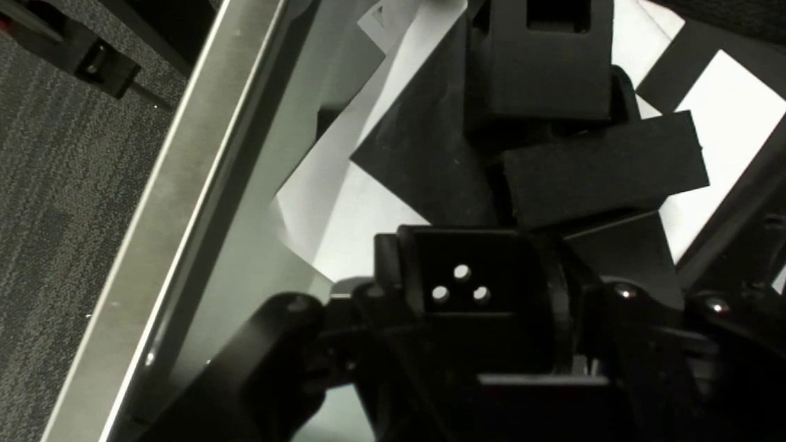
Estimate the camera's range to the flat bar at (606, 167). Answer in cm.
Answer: 19.3 centimetres
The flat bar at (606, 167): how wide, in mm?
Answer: 31 millimetres
